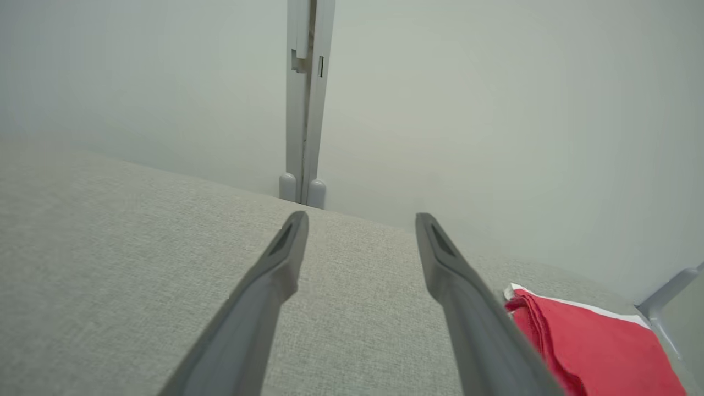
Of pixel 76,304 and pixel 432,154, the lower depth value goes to pixel 76,304.
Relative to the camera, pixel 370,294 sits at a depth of 25 cm.
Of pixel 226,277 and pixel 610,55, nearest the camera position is pixel 226,277.
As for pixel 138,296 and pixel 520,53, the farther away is pixel 520,53.
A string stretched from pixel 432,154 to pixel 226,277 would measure 45 cm.
